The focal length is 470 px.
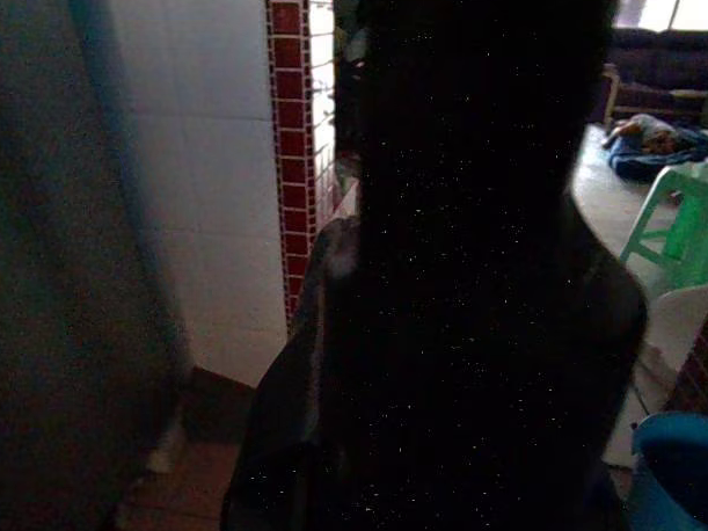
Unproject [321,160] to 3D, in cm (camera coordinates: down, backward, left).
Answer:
(-18.4, -83.7, 5.7)

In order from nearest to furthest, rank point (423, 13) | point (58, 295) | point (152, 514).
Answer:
point (423, 13), point (58, 295), point (152, 514)

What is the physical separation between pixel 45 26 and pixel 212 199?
1.122 ft

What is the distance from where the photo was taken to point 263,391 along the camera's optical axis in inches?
3.00

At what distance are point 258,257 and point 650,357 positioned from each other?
3.299 feet

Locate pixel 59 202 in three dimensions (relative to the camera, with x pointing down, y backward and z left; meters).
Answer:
(-0.090, -0.683, 0.421)

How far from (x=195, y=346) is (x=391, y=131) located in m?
1.08

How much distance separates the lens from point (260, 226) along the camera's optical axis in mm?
868

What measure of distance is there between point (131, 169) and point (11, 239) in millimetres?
298

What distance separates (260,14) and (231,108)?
152 millimetres

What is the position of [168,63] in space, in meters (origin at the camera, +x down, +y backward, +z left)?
(-0.324, -0.761, 0.298)

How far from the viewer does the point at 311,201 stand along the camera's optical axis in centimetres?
82.5

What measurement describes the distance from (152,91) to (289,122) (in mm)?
239

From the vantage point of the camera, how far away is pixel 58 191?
0.68 m

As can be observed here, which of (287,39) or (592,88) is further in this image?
(287,39)

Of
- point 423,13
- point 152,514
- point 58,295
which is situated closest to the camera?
point 423,13

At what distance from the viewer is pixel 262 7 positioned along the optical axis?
69.0 cm

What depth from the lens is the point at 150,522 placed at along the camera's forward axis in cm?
87.6

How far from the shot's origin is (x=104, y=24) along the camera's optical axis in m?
0.75

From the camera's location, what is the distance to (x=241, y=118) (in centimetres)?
78.1

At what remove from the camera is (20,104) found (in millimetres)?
607

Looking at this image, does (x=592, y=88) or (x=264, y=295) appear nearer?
(x=592, y=88)

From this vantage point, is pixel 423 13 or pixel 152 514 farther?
pixel 152 514
